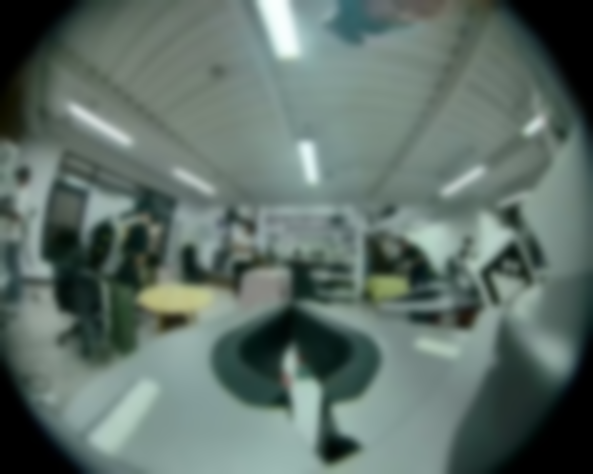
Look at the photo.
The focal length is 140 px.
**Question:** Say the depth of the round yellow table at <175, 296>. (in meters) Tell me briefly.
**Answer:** Maybe 0.82 m.

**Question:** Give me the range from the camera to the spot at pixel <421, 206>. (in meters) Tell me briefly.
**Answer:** Roughly 3.47 m.

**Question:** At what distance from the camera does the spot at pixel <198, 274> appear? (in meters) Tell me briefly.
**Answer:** Around 3.97 m.

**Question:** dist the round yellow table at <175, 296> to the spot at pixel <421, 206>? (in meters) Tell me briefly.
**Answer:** roughly 5.75 m

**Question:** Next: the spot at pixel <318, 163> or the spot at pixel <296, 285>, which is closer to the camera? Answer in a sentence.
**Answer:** I'd say the spot at pixel <296, 285>.

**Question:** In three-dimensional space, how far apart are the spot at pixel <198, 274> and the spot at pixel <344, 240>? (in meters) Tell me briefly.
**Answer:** Just about 4.56 m.

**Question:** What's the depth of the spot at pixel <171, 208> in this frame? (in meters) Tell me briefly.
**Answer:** Close to 3.65 m.

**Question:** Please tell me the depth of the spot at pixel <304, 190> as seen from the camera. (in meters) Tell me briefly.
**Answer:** Around 3.40 m.

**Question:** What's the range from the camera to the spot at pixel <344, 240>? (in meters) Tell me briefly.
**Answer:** 3.47 m from the camera.

